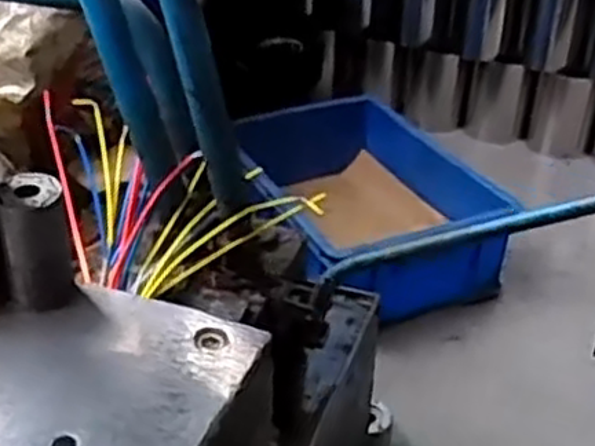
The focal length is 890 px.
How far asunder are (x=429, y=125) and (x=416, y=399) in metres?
0.797

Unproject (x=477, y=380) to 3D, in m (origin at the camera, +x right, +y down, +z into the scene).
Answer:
(0.230, 0.202, 1.140)

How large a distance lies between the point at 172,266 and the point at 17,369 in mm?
192

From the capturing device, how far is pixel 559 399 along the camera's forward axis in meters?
1.130

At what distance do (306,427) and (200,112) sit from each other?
0.886 ft

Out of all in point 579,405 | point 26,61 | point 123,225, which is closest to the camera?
point 123,225

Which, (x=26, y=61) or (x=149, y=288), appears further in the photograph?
(x=26, y=61)

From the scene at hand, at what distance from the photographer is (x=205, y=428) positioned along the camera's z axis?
0.444 metres

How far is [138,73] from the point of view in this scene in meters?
0.647

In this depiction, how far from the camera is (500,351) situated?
119.8 centimetres

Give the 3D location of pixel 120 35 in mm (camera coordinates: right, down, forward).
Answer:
(-124, -131, 626)

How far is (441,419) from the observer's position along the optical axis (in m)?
1.060

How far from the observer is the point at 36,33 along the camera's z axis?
0.725 metres

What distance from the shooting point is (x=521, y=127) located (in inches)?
66.61

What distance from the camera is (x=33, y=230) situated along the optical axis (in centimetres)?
48.9

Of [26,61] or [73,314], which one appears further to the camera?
[26,61]

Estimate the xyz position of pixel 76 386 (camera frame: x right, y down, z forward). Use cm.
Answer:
(-11.6, 8.6, 47.0)

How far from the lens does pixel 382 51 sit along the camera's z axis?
1.710 metres

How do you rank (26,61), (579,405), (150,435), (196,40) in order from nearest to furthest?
(150,435) < (196,40) < (26,61) < (579,405)

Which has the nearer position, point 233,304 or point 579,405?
point 233,304

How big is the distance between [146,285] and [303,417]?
0.176 meters

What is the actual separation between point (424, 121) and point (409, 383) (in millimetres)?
766

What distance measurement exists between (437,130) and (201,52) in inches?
47.59
